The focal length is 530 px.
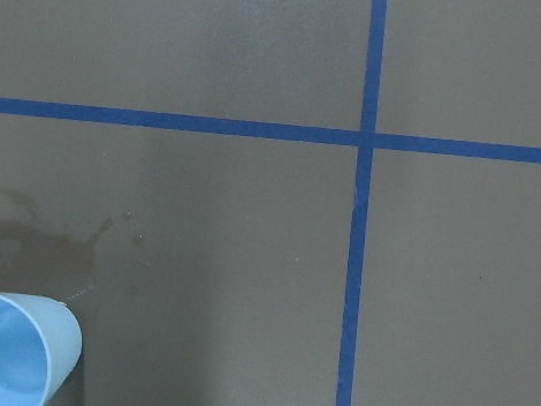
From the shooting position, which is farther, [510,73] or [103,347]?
[510,73]

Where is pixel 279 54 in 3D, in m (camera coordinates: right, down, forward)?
(0.006, -0.097, 0.353)

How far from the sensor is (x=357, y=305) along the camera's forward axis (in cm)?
34.5

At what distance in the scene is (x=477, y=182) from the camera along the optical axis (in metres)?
0.353

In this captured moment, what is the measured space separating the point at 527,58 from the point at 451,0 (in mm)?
63

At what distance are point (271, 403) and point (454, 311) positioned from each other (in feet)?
0.437

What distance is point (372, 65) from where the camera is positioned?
35.5 cm

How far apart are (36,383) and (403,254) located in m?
0.247

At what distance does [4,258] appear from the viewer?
1.106 feet

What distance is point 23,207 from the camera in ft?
1.115

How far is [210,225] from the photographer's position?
0.344 meters

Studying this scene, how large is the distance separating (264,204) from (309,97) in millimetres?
76

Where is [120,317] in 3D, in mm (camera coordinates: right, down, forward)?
(-97, 74, 338)

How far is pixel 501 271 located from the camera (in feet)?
1.148

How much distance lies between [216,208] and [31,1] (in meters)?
0.181

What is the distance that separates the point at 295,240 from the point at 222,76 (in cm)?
11.7

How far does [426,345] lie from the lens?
345mm

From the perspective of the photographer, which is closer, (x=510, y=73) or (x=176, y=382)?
(x=176, y=382)

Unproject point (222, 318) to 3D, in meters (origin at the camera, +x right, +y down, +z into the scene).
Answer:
(-0.031, 0.075, 0.340)

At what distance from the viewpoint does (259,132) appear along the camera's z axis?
34.9 cm
